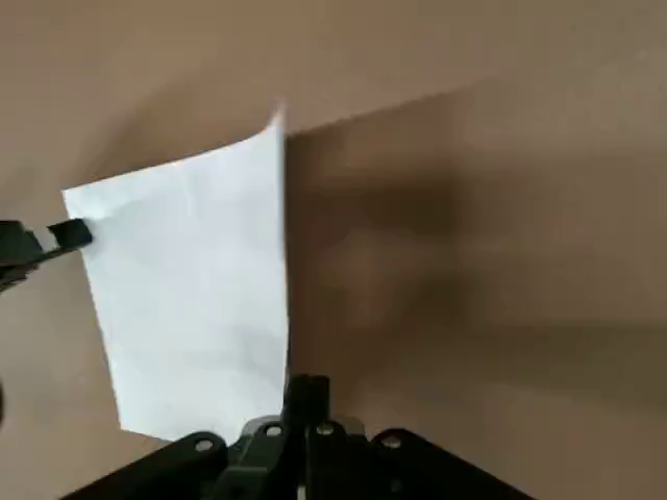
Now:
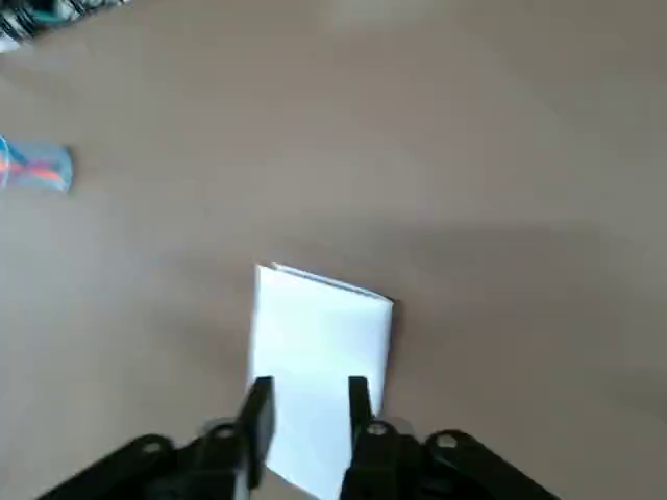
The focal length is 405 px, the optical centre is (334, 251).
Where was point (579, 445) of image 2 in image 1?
[489, 248]
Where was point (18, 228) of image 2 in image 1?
out of view
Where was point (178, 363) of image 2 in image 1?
[44, 368]
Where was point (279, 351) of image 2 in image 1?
[121, 301]
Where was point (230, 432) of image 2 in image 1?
on the gripper
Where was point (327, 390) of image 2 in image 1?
[182, 325]
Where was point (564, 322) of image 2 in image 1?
[405, 67]
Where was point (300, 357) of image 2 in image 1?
[142, 298]
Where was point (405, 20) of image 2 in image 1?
out of view
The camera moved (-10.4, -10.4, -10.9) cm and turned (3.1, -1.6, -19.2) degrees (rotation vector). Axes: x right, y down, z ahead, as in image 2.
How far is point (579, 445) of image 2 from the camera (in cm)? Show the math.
In image 1: (489, 248)
Lens distortion: small
Without the rotation = (489, 248) rotated by (-3.1, 1.6, 19.2) degrees = (491, 323)
Shift in y = 323 - 445 = -122 px
Pixels from centre = 323 - 251 = 72 px
Depth = (focal length * move down - pixels from centre * move ahead) / shift = (405 * (-10.4) - 72 * (-10.9)) / (-122) = (-4212 - (-784.8)) / (-122) = -3427.2 / (-122) = 28.1 cm
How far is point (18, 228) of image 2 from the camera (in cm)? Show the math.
In image 1: out of view, so can't triangulate
Depth: about 77.8 cm
